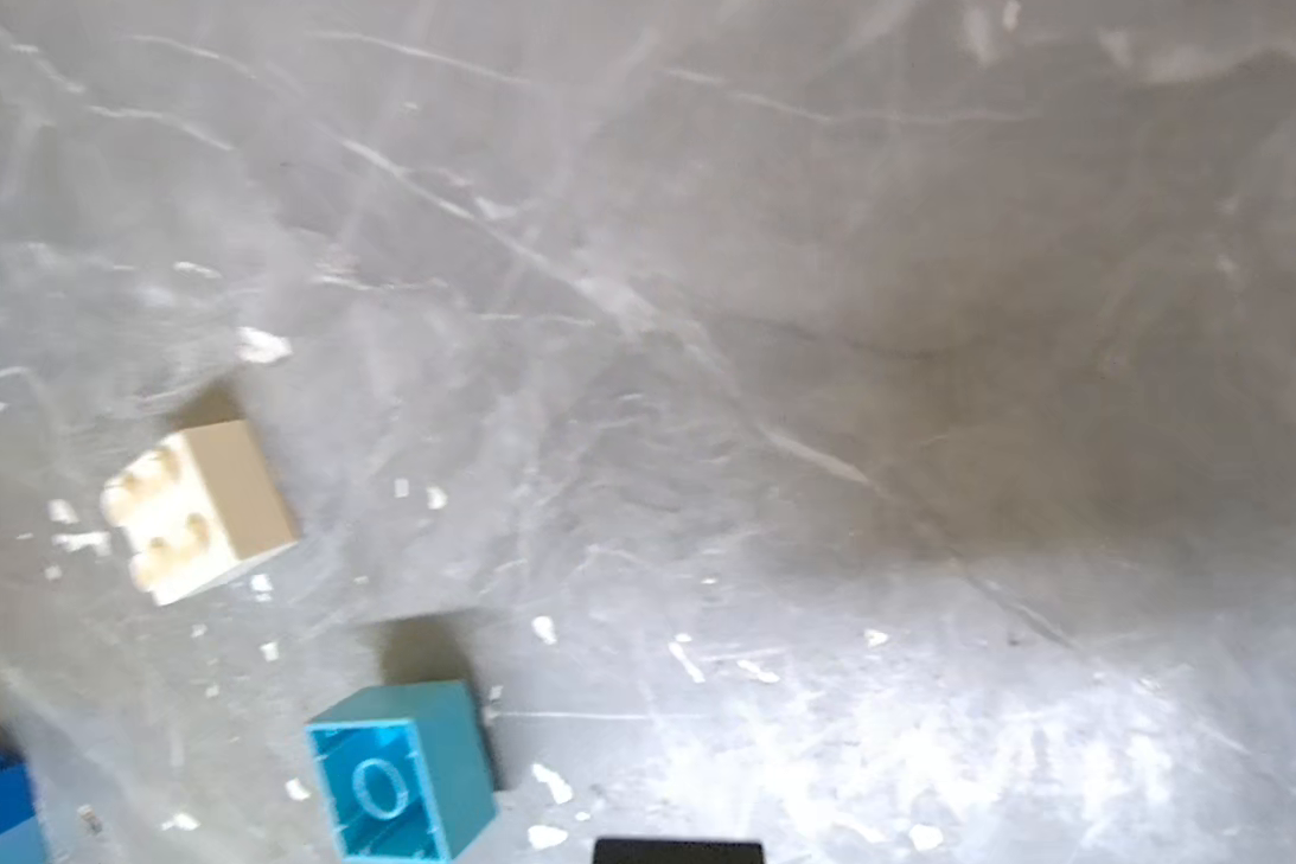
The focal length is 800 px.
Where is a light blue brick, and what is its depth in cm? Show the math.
Position in the image: (398, 776)
Edges: (326, 798), (492, 756)
Span in pixels = sqrt((492 - 326)**2 + (798 - 756)**2) = 171 px
True span ~ 3.9 cm
Distance = focal length * true span / span in pixels = 800 * 3.9 / 171 = 18.2 cm
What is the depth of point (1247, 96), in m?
0.114
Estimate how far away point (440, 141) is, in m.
0.168
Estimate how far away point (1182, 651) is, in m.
0.131
